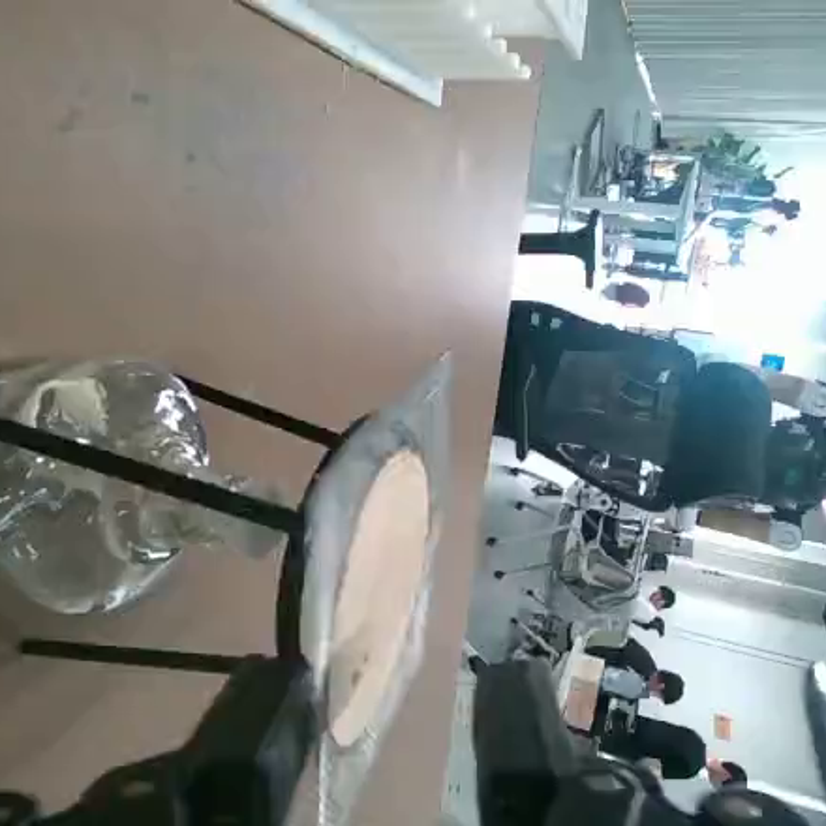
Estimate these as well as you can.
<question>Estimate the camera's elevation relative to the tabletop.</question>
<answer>20.3cm</answer>
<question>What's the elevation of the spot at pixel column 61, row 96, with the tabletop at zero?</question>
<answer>0.0cm</answer>
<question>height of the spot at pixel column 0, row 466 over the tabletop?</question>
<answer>2.7cm</answer>
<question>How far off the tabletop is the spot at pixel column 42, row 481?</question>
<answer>3.8cm</answer>
